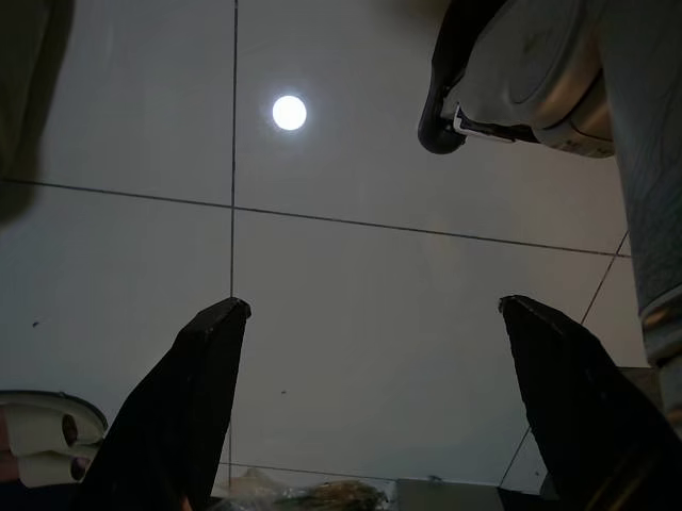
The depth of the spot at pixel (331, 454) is 33.0 in.
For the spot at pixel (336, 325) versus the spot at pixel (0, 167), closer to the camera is the spot at pixel (0, 167).
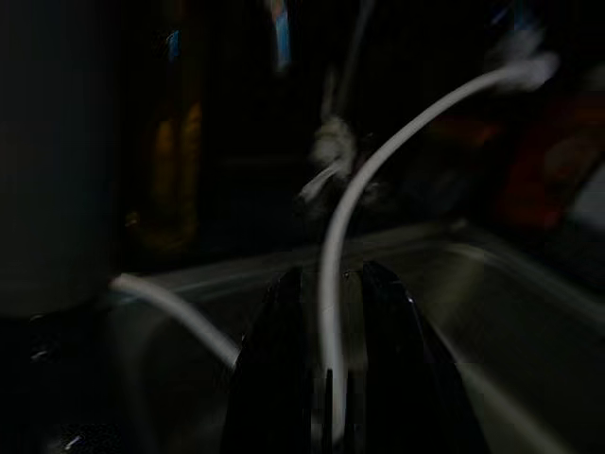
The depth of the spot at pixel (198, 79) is 11.7 in.
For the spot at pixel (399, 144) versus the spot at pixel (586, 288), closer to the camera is the spot at pixel (399, 144).
